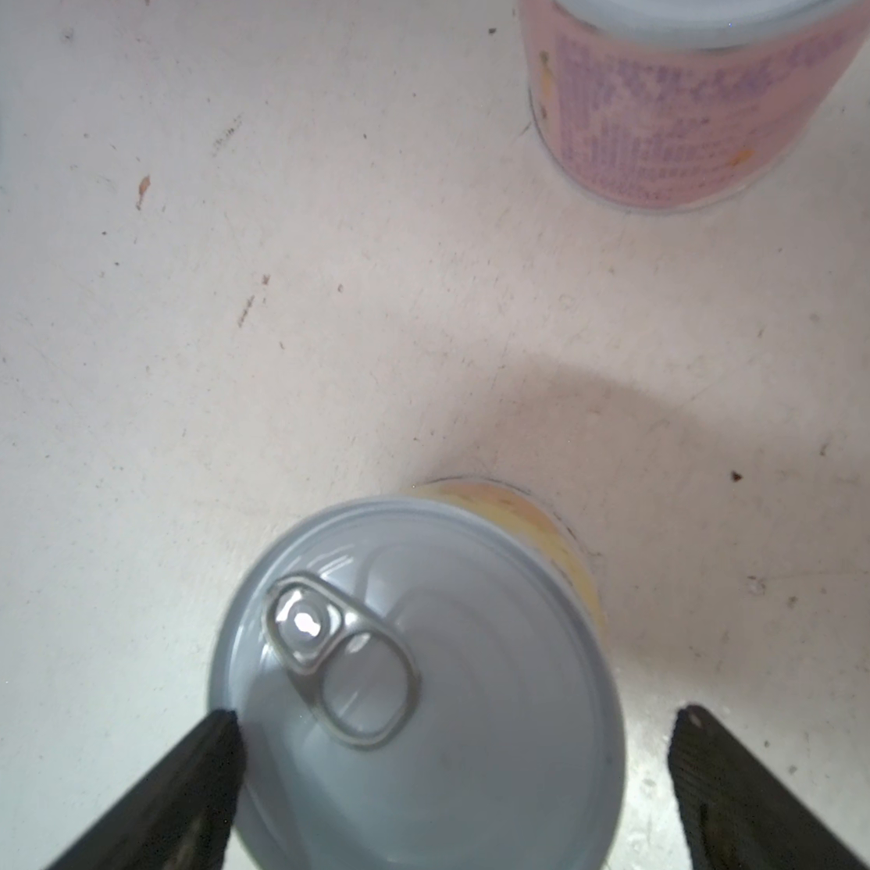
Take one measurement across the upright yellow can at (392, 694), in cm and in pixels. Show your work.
Actual span: about 7.4 cm
Edge pixels: (208, 694), (617, 694)
Span in pixels = 617 - 208 = 409 px
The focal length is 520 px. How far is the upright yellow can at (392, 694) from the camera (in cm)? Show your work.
Depth = focal length * actual span / span in pixels = 520 * 7.4 / 409 = 9.4 cm
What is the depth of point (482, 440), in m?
0.149
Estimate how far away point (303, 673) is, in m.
0.095
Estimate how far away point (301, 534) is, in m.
0.095
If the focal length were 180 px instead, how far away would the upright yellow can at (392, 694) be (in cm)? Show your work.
Depth = focal length * actual span / span in pixels = 180 * 7.4 / 409 = 3.3 cm
